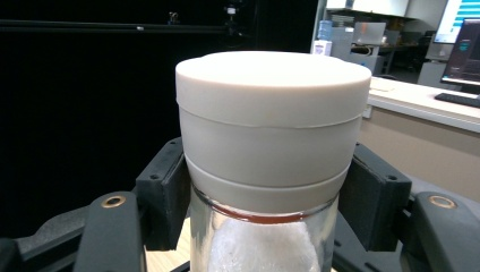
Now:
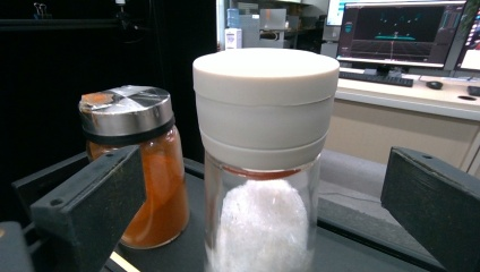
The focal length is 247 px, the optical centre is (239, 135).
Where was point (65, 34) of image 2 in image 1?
[183, 37]
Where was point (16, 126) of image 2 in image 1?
[138, 105]
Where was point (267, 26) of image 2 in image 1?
[361, 40]
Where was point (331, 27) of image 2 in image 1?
[439, 45]
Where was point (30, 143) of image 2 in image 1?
[143, 120]
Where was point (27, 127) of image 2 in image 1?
[144, 107]
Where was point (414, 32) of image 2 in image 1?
out of view
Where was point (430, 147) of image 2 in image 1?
out of view
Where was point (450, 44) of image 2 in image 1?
out of view
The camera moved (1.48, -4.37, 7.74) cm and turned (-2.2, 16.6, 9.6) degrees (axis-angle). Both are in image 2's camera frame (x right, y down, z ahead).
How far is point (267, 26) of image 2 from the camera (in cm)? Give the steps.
Same point in image 1: (361, 40)
Lens distortion: small
With the camera's turn undone = (361, 40) rotated by (2.2, -16.6, -9.6) degrees = (266, 25)
Shift in x = 266 − 267 = -1 px, too small to triangulate
Depth by eye ≈ 522.0 cm
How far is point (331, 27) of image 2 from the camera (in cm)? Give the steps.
Same point in image 1: (439, 45)
Lens distortion: small
With the camera's turn undone = (439, 45) rotated by (2.2, -16.6, -9.6) degrees = (328, 27)
Shift in x = 328 − 331 = -3 px, too small to triangulate
Depth by eye ≈ 441.5 cm
